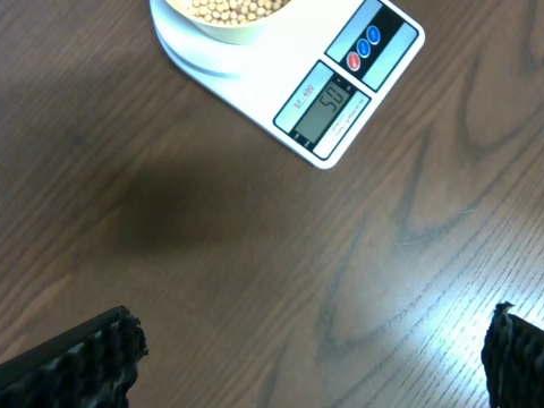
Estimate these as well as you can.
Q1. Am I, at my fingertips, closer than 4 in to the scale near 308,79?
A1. No.

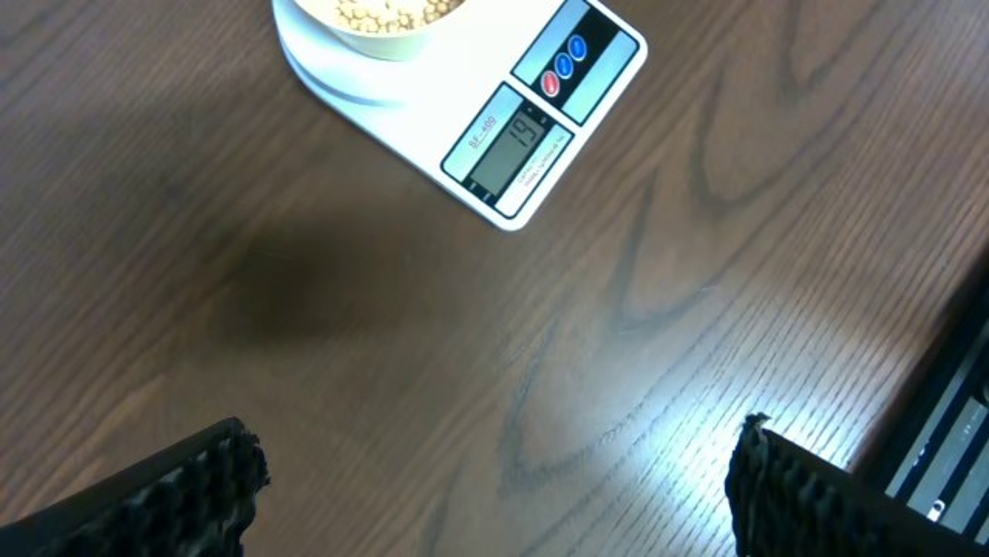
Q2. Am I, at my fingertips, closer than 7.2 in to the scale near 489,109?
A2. No.

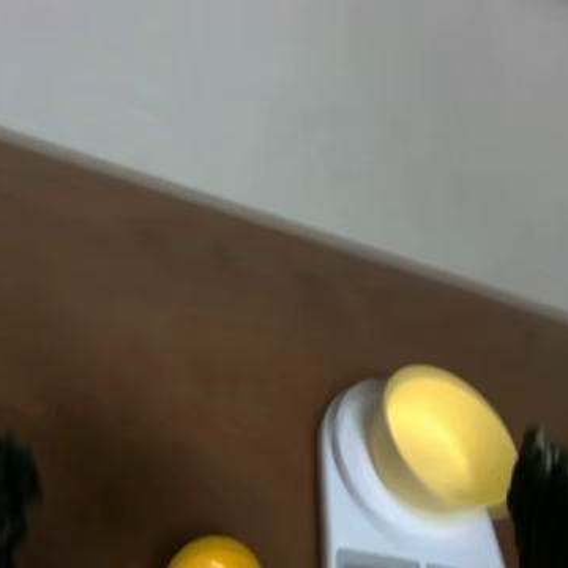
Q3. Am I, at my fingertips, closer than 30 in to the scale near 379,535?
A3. Yes.

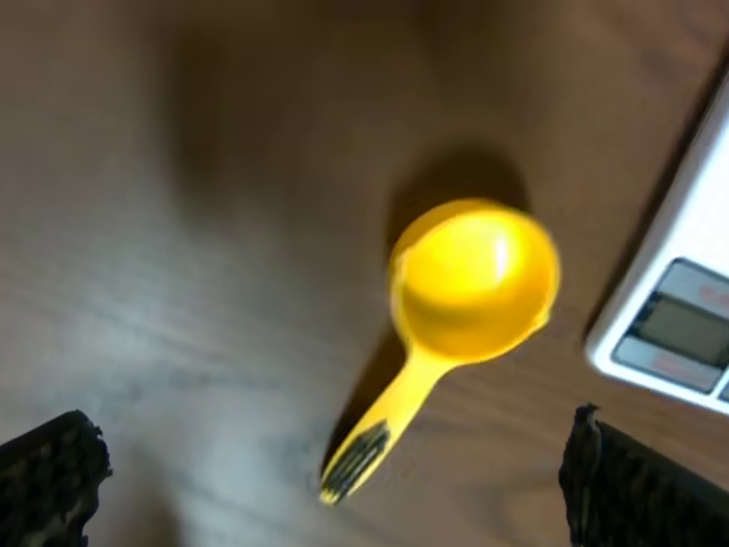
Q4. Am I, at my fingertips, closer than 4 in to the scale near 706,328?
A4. No.

